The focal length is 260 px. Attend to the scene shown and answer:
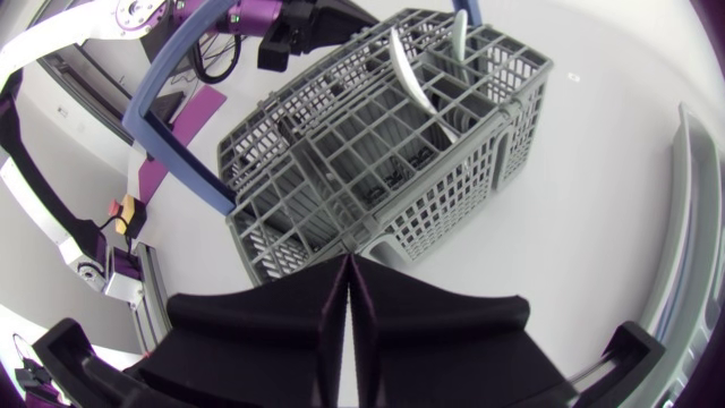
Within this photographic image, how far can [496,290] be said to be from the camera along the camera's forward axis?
0.565ft

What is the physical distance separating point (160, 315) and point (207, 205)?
19.1 cm

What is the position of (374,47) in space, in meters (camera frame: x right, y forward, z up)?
(0.018, 0.180, 0.114)

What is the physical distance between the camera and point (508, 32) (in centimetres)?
29.7

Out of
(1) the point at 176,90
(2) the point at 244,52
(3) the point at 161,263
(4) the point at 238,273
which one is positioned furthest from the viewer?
(1) the point at 176,90

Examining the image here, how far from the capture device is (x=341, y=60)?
0.577 feet

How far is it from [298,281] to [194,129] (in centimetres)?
59.7

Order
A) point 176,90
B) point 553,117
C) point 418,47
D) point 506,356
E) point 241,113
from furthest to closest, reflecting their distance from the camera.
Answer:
point 176,90 > point 241,113 > point 553,117 > point 418,47 > point 506,356

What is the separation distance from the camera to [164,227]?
1.288 feet

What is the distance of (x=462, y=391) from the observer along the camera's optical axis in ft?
0.09

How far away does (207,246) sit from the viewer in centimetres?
31.9

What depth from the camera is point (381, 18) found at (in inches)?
17.23

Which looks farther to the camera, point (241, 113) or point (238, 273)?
point (241, 113)

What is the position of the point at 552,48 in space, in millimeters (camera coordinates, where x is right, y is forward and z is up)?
(300, 252, 214)

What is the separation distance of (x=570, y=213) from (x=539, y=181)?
0.04m

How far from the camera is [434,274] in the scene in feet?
0.65

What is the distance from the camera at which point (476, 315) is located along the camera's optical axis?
0.04 metres

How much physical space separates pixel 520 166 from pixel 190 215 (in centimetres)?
45.9

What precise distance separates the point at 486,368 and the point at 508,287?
0.583 feet

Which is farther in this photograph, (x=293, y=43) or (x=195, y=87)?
(x=195, y=87)

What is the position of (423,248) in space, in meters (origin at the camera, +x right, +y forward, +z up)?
(0.054, 0.190, -0.044)

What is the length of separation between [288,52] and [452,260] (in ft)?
0.66

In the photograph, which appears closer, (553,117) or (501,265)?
(501,265)
